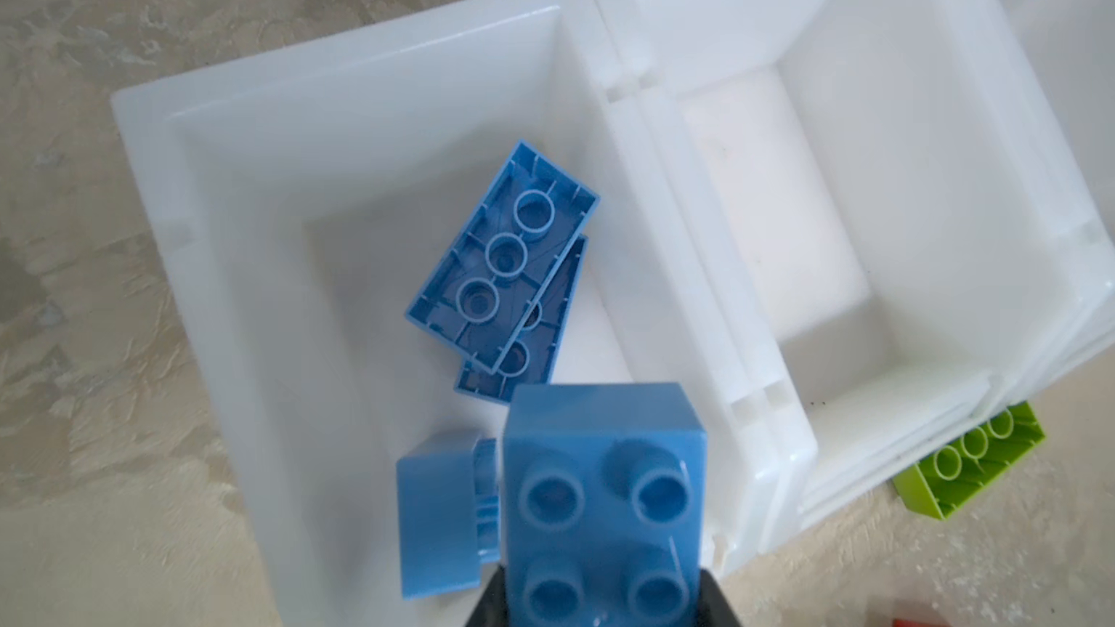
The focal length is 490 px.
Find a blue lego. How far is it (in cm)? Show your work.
Pixel: (603, 495)
Endpoints: (505, 572), (699, 572)
Apparent size = 699 - 505 = 194 px
Real size ≈ 2.9 cm
Depth = focal length * real size / apparent size = 490 * 2.9 / 194 = 7.3 cm
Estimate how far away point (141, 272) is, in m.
0.179
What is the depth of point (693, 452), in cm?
7.1
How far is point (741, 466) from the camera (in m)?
0.130
